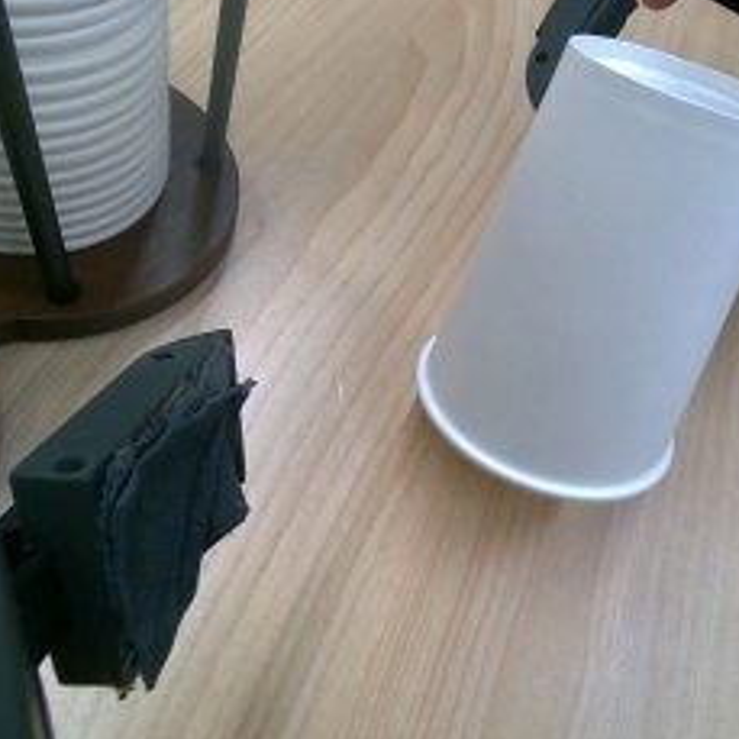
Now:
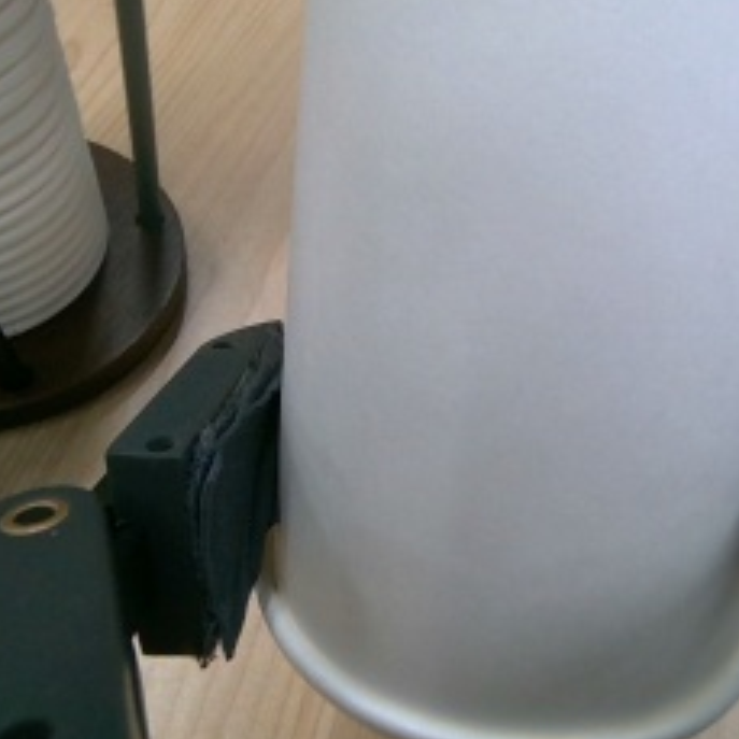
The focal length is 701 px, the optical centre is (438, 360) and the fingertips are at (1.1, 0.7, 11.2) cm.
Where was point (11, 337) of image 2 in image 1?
[69, 252]
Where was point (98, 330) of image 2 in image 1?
[147, 261]
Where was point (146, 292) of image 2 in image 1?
[197, 231]
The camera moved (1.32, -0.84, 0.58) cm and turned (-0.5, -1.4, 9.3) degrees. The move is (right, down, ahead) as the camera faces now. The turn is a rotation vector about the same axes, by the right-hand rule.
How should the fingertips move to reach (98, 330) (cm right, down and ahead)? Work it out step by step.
In image 1: (147, 261)
Lens distortion: small
Corrected for the turn = (147, 261) rotated by (0.5, 1.4, -9.3) degrees = (154, 302)
Parallax in x = 154 − 98 = 56 px
Pixels from centre = 154 − 438 = -284 px
Depth = (focal length × move right − pixels from centre × move ahead) / parallax = (701 × 1.32 − (-284) × 0.58) / 56 = (925.32 − (-164.72)) / 56 = 1090.04 / 56 = 19.5 cm
Right of the camera = (x − centre x) × depth / focal length = (98 − 438) × 19.5 / 701 = -9.5 cm
Down from the camera = (y − centre y) × depth / focal length = (330 − 360) × 19.5 / 701 = -0.8 cm
Offset = (right, down, depth) − fingertips = (-9.5, -0.8, 19.5) − (1.1, 0.7, 11.2) = (-10.6, -1.5, 8.3) cm
Between the fingers? no
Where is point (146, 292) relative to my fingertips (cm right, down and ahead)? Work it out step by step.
In image 1: (197, 231)
Lens distortion: small
Corrected for the turn = (197, 231) rotated by (0.5, 1.4, -9.3) degrees = (198, 265)
Parallax in x = 198 − 146 = 52 px
Pixels from centre = 198 − 438 = -240 px
Depth = (focal length × move right − pixels from centre × move ahead) / parallax = (701 × 1.32 − (-240) × 0.58) / 52 = (925.32 − (-139.2)) / 52 = 1064.52 / 52 = 20.5 cm
Right of the camera = (x − centre x) × depth / focal length = (146 − 438) × 20.5 / 701 = -8.5 cm
Down from the camera = (y − centre y) × depth / focal length = (292 − 360) × 20.5 / 701 = -2.0 cm
Offset = (right, down, depth) − fingertips = (-8.5, -2.0, 20.5) − (1.1, 0.7, 11.2) = (-9.6, -2.7, 9.3) cm
Between the fingers? no
